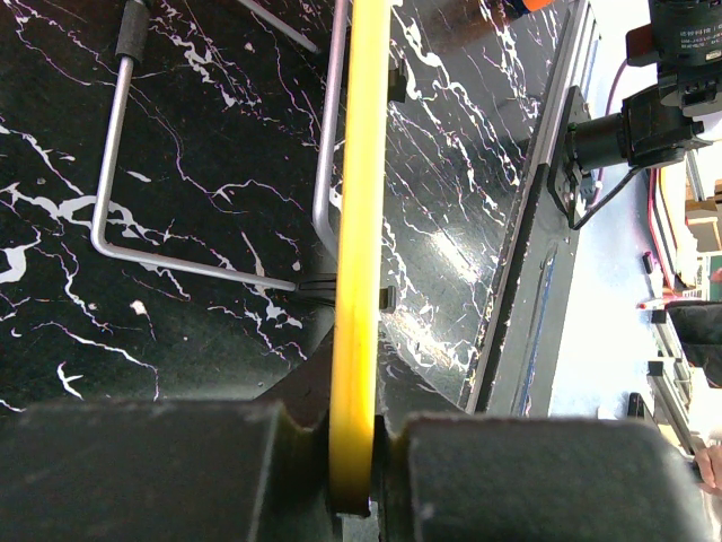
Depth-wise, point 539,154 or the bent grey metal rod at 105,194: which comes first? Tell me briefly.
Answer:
The bent grey metal rod at 105,194 is in front.
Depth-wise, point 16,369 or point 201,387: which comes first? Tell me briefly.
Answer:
Point 16,369 is in front.
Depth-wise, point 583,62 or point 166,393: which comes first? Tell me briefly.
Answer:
Point 166,393 is in front.
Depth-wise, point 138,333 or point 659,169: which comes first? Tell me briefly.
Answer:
Point 138,333 is in front.
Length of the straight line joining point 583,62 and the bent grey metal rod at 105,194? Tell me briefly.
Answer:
Close to 71.8 centimeters.
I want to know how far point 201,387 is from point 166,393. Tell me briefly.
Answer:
Straight line: 1.7 centimeters.
